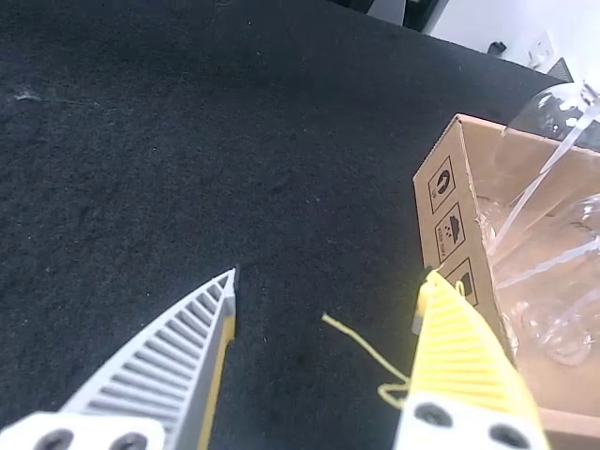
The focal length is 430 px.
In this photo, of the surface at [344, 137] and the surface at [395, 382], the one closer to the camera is the surface at [395, 382].
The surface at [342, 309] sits 20.4cm from the camera.
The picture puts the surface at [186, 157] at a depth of 24.1cm.
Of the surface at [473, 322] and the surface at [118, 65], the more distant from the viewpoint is the surface at [118, 65].
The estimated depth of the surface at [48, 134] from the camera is 23.0cm.
